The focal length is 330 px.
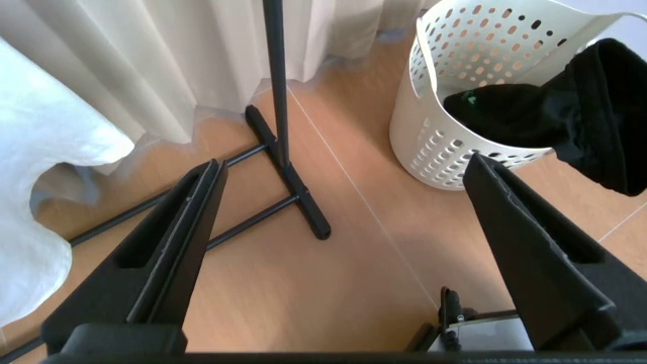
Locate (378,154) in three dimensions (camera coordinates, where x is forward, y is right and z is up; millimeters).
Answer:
(903, 159, 71)

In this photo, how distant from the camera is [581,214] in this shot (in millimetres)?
876

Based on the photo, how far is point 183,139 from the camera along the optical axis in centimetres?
81.4

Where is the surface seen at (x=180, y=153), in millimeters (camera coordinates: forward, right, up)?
(870, -366, 71)

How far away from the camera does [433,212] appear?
2.795 feet

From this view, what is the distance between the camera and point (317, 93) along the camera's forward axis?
0.96 meters

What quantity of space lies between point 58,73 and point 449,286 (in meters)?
0.88

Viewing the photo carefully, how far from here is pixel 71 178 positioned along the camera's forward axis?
758 mm

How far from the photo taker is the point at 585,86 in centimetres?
55.5

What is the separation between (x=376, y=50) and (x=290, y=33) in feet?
1.22

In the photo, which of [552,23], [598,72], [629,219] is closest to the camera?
[598,72]

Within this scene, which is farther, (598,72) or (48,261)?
(598,72)

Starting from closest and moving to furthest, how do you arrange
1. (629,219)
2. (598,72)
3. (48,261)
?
(48,261) → (598,72) → (629,219)

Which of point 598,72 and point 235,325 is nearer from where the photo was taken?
point 598,72

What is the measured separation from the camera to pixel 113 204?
2.650 ft

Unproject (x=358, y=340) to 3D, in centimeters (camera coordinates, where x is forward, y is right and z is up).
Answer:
(73.3, 8.6, -35.6)

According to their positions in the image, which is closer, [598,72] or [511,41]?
[598,72]

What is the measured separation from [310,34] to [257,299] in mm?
623

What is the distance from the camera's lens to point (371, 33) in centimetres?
90.3

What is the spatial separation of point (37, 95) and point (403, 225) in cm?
73.4

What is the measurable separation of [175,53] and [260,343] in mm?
644

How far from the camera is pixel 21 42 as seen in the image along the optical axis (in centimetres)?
46.8

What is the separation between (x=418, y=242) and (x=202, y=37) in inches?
26.07
